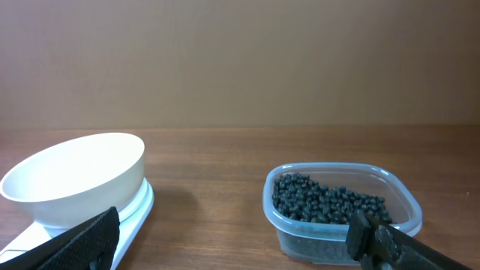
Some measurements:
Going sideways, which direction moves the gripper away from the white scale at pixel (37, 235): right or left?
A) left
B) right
B)
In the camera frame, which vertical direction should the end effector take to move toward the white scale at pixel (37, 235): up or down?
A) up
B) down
B)
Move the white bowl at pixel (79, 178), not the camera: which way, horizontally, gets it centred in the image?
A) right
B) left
A)
